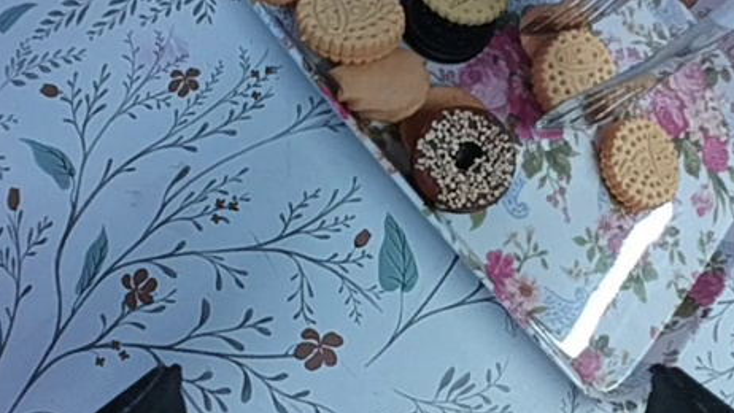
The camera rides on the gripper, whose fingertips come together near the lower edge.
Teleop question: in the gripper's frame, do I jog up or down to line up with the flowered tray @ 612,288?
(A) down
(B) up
A
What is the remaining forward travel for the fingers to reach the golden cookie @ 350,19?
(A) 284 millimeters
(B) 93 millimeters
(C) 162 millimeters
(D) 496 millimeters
C
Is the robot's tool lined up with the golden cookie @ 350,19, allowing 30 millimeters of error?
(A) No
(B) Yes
A
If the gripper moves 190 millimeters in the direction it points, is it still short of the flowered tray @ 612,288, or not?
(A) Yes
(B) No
B
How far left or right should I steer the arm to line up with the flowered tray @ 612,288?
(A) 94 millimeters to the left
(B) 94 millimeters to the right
B
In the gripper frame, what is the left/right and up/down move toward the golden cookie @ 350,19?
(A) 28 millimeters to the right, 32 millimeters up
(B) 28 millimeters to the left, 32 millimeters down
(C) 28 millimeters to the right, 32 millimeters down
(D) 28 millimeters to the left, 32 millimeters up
D
